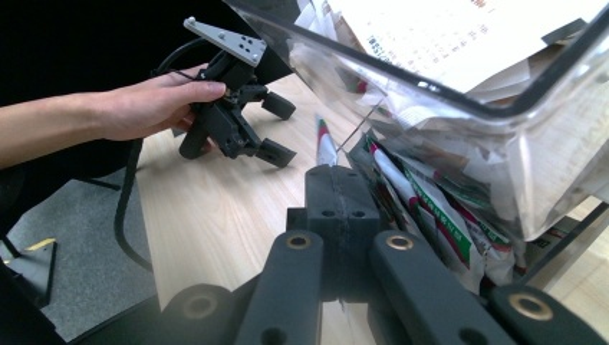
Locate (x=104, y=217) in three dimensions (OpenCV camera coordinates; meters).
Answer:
(-0.916, 0.209, 1.421)

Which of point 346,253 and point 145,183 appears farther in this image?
point 145,183

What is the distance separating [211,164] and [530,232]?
13.49 inches

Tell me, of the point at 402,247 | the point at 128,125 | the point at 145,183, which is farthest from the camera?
the point at 145,183

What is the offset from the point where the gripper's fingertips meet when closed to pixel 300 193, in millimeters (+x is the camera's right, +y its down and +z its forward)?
(-12, 15, 209)

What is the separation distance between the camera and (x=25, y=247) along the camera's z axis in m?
1.381

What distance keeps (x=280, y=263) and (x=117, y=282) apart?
1348 mm

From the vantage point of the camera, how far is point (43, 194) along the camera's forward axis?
132.1 cm

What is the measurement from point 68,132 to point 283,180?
0.218 meters

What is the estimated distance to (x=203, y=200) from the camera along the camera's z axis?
0.340m

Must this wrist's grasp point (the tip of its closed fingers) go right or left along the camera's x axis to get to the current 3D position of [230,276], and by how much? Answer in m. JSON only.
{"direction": "left", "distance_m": 0.071}

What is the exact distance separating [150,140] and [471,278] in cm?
45.3

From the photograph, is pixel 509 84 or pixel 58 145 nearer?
pixel 509 84

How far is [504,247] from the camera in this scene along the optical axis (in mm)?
135

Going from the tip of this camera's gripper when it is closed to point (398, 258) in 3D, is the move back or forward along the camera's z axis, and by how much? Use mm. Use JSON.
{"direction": "back", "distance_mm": 45}

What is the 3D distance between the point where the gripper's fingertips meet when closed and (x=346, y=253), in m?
0.032

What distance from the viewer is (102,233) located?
1.352 m

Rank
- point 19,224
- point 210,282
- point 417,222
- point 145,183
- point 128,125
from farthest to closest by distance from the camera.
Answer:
1. point 19,224
2. point 145,183
3. point 128,125
4. point 210,282
5. point 417,222

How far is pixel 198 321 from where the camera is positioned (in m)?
0.052

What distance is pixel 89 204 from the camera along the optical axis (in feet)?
4.953

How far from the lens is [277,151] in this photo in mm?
334

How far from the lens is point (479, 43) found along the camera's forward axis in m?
0.088

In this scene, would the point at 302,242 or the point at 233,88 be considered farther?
the point at 233,88

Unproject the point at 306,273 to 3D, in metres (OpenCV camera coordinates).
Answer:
(0.001, 0.020, 0.062)

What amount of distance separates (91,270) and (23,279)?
0.282 m

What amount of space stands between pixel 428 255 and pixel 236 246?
0.792 ft

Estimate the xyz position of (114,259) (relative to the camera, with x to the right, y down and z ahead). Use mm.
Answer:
(-755, 348, 1233)
